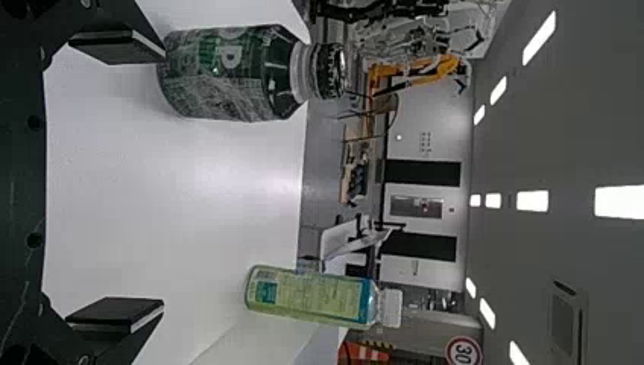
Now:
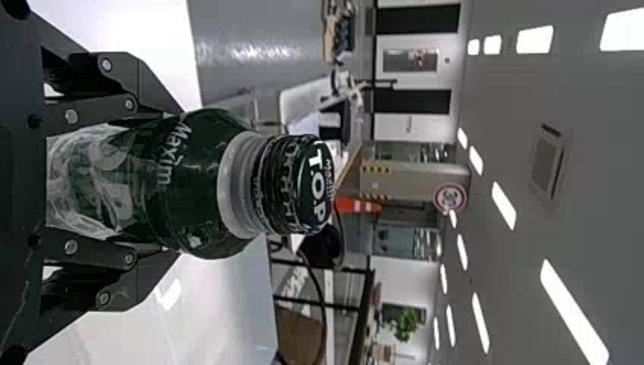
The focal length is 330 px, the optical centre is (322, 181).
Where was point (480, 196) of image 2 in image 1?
[496, 354]
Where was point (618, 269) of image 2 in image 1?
out of view
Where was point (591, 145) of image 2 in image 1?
[610, 308]
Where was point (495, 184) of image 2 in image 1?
[512, 343]
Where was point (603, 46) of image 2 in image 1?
[598, 212]
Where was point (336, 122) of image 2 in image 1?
[362, 262]
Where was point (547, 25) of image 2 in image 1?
[543, 189]
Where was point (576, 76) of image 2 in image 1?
[578, 237]
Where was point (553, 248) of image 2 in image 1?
out of view
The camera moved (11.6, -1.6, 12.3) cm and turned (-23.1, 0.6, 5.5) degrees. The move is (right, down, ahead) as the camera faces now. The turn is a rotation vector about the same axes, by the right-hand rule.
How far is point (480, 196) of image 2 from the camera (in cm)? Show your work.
In image 1: (496, 354)
Lens distortion: small
Without the rotation = (496, 354) rotated by (23.1, -0.6, -5.5) degrees = (482, 192)
Parallax in y = 192 - 196 = -4 px, too small to triangulate
Estimated depth ≈ 683.9 cm
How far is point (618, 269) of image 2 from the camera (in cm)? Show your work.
In image 1: out of view, so can't triangulate
Estimated depth ≈ 254.0 cm
